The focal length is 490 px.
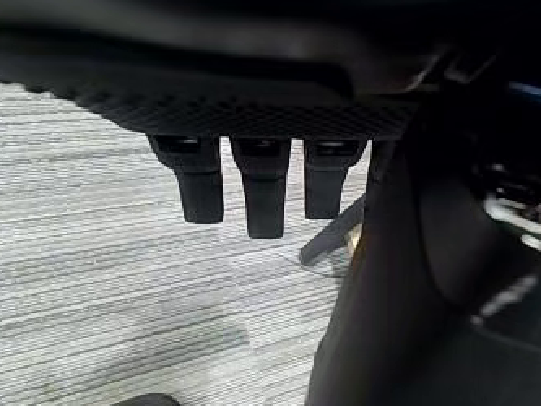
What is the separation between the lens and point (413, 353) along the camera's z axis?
0.057 m

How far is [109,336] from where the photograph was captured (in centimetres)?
56.5

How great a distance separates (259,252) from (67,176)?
0.248 meters

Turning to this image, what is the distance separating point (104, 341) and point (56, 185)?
190 mm

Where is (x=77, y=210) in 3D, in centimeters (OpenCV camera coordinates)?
(-22.5, 1.1, 59.5)

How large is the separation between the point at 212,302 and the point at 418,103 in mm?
568

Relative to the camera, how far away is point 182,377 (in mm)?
575

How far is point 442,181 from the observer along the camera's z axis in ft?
0.187

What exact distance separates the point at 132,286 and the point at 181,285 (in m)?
0.056

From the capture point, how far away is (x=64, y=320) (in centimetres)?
55.9

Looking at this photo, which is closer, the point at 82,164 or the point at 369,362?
the point at 369,362

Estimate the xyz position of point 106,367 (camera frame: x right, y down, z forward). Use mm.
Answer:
(-183, 186, 556)

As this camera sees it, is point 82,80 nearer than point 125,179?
Yes

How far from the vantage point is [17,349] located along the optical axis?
0.541 meters

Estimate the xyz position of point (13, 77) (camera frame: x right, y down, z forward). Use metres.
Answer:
(-0.032, -0.016, 0.066)

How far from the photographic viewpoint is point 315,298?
0.658 meters

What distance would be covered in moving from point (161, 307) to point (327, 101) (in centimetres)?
55.8

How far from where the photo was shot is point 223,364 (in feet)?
1.944

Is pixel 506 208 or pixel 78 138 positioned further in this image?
pixel 78 138

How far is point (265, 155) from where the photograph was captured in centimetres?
11.5

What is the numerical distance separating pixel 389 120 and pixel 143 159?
1.937ft
